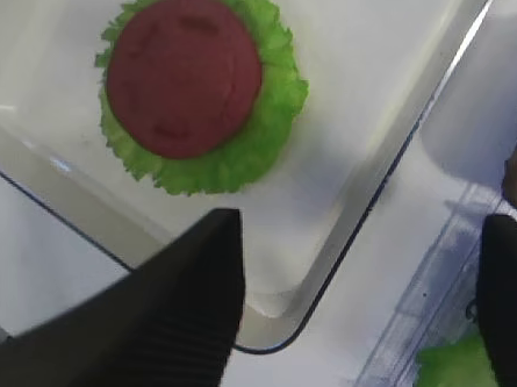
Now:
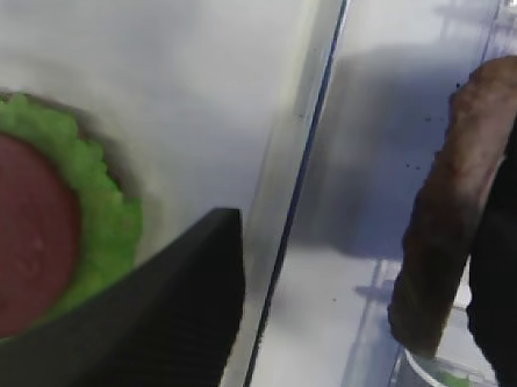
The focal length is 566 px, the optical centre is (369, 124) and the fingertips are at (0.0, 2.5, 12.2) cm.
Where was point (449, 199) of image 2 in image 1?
out of view
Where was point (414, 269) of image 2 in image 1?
out of view
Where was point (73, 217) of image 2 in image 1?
[257, 82]
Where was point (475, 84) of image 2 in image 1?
out of view
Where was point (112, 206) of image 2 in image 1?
[286, 80]
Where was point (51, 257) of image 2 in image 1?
[233, 105]
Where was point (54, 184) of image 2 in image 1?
[252, 55]
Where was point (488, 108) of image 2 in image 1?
out of view
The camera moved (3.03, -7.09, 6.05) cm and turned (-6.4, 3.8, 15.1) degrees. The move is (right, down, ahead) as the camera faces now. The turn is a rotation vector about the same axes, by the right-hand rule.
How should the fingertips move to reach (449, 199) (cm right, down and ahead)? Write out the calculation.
Match in image 1: out of view, so can't triangulate
Estimated depth ≈ 13.0 cm
Right of the camera = (x - centre x) * depth / focal length = (449 - 369) * 13.0 / 566 = 1.8 cm
Down from the camera = (y - centre y) * depth / focal length = (199 - 124) * 13.0 / 566 = 1.7 cm
From the fingertips = (right, down, depth) - fingertips = (1.8, 1.7, 13.0) - (0.0, 2.5, 12.2) = (1.8, -0.8, 0.8) cm
Would the fingertips close on that exact spot? maybe
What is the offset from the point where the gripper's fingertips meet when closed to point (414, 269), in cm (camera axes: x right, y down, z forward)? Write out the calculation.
Match in image 1: out of view, so can't triangulate
Estimated depth ≈ 13.5 cm
Right of the camera = (x - centre x) * depth / focal length = (414 - 369) * 13.5 / 566 = 1.1 cm
Down from the camera = (y - centre y) * depth / focal length = (269 - 124) * 13.5 / 566 = 3.5 cm
From the fingertips = (right, down, depth) - fingertips = (1.1, 3.5, 13.5) - (0.0, 2.5, 12.2) = (1.1, 1.0, 1.3) cm
Would the fingertips close on that exact spot? maybe
